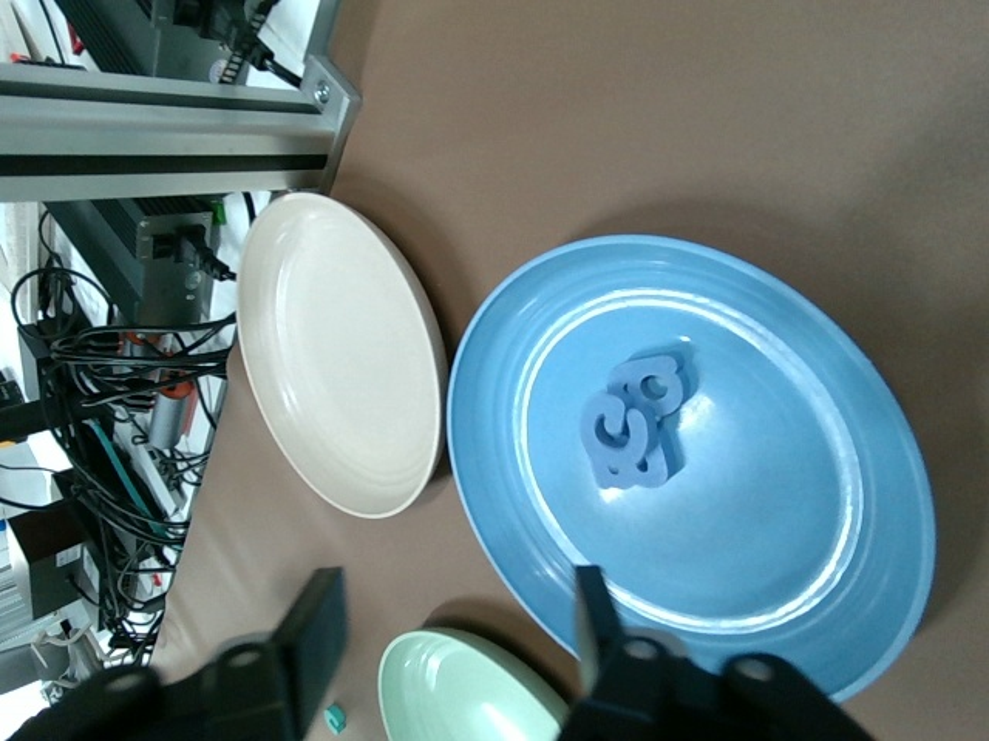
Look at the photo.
Q: Fingertips to the green plate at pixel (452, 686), what's the distance?
A. 1226 mm
B. 453 mm
C. 276 mm
D. 745 mm
A: C.
